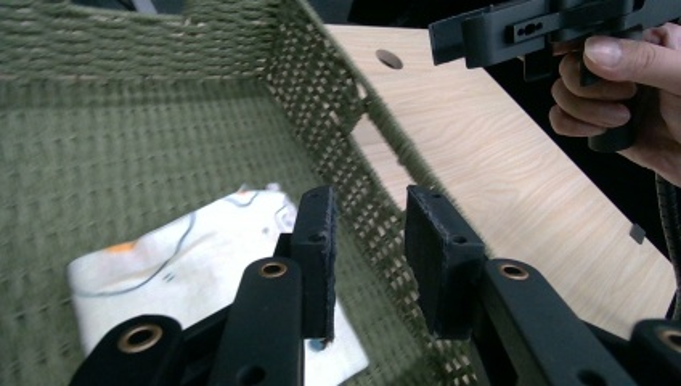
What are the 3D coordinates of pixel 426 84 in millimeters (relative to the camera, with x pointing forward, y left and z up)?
(559, -137, 175)

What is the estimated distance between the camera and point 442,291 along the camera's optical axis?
0.253 feet

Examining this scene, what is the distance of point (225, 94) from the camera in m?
0.36

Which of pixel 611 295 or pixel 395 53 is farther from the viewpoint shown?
pixel 395 53

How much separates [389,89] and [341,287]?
32.1cm

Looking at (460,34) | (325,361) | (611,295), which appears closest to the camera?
(460,34)

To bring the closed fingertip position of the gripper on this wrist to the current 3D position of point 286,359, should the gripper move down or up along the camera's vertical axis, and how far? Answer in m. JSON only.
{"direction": "down", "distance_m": 0.016}

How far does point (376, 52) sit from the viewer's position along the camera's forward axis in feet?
1.84

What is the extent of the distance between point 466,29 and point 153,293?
0.23 meters

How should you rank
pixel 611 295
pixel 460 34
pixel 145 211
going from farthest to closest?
pixel 611 295, pixel 145 211, pixel 460 34

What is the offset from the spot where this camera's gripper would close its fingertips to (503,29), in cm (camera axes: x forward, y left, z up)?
(5.5, -7.0, 8.7)

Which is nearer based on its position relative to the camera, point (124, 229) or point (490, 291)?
point (490, 291)

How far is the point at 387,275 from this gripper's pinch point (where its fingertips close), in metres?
0.20

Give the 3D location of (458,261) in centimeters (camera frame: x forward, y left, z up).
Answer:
(7.4, -2.5, -1.4)

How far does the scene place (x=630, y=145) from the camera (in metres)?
0.23

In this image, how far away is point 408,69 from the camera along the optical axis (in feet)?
1.85

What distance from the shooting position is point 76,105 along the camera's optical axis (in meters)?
0.28

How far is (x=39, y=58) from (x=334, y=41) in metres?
0.23

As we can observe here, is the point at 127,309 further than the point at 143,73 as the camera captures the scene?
No

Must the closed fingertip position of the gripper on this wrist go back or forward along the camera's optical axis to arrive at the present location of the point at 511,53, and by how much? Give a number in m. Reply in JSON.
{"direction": "forward", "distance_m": 0.061}

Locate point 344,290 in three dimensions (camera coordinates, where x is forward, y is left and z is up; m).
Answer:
(0.291, -0.003, -0.081)

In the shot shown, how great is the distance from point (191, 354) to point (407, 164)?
205 millimetres

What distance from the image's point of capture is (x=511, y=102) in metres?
0.65

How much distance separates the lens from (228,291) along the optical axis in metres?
0.23

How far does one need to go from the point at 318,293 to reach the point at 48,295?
21.9cm

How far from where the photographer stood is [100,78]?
30.4 centimetres
